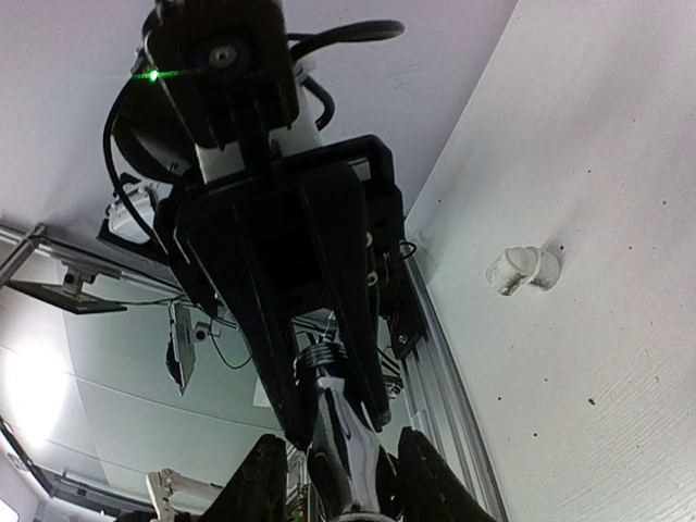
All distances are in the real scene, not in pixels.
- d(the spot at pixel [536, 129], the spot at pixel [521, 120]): 39 mm.
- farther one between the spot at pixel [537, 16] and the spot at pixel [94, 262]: The spot at pixel [94, 262].
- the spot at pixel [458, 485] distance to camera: 65 mm.
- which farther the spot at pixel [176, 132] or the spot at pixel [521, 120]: The spot at pixel [521, 120].
